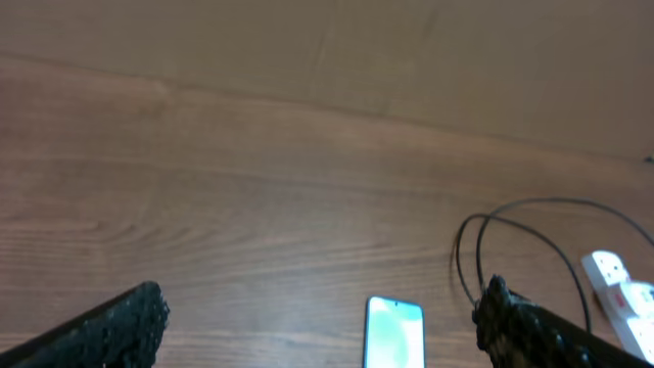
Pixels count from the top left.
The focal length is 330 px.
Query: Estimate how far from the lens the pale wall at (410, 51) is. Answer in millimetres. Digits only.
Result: 516
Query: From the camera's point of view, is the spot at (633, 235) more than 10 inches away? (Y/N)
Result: Y
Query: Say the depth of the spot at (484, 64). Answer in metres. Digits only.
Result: 0.540
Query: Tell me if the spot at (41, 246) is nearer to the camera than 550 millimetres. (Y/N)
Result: Y
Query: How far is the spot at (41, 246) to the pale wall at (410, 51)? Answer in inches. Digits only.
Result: 21.5
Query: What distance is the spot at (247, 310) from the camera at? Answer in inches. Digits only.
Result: 15.1
